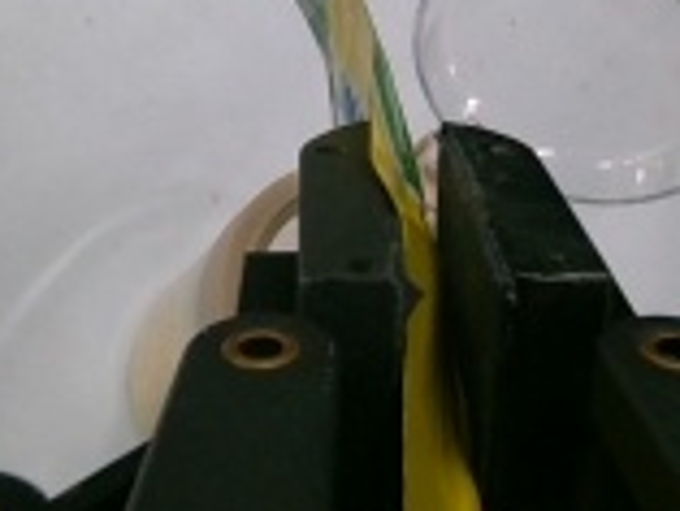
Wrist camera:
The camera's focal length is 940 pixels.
1. Need depth of the surface at [500, 487] from the camera. Tell me briefly.
The range from the camera to the surface at [500, 487] is 8.6 centimeters.
2. Tell me how far into the scene the surface at [292, 474] sits, measured from the camera. Tell me briefly.
From the viewpoint of this photo, the surface at [292, 474] is 6.2 centimeters away.
3. How much is the distance from the surface at [54, 214] to the surface at [292, 474]? Tell me briefly.
From the surface at [54, 214] to the surface at [292, 474] it is 25.7 centimeters.
4. What's the spatial distance between the surface at [93, 357] and the surface at [500, 487]? Tell me briefly.
As the crow flies, the surface at [93, 357] to the surface at [500, 487] is 22.6 centimeters.
5. Report the depth value at the surface at [231, 166]. Tell me briefly.
The depth of the surface at [231, 166] is 33.3 centimeters.
